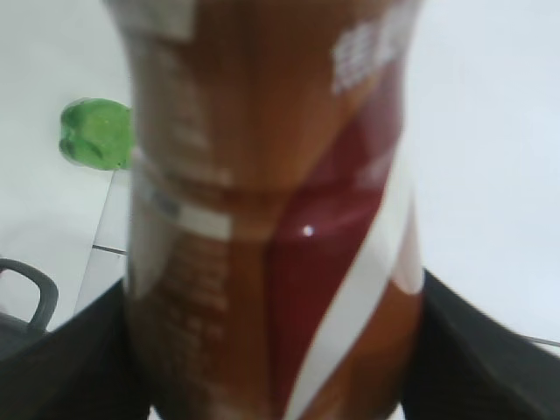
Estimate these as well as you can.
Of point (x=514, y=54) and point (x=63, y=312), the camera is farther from point (x=514, y=54).
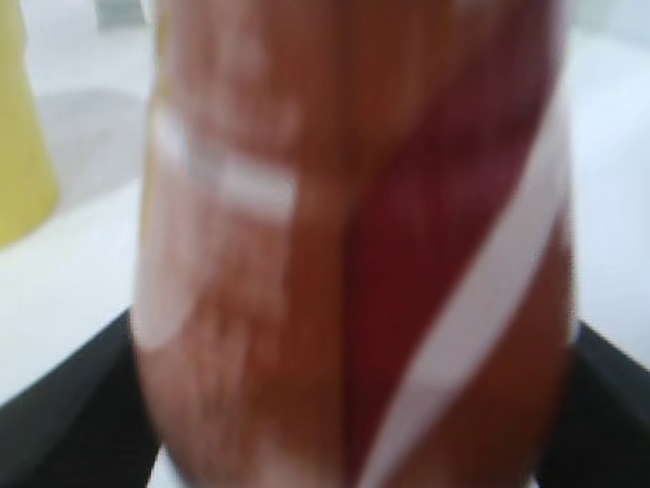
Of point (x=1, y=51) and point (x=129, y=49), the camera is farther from point (x=129, y=49).
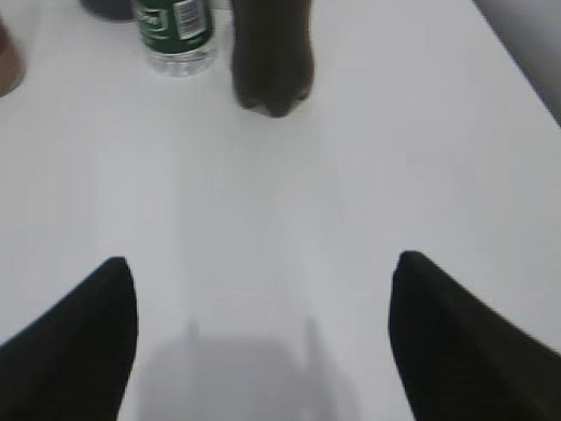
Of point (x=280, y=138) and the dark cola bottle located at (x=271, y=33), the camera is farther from point (x=280, y=138).
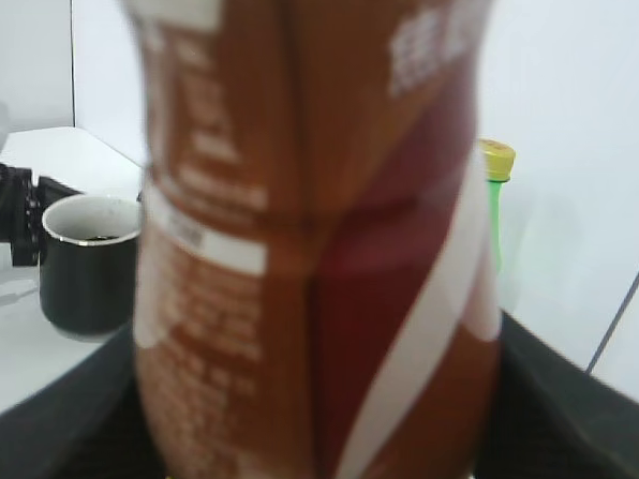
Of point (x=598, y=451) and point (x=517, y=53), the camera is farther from point (x=517, y=53).
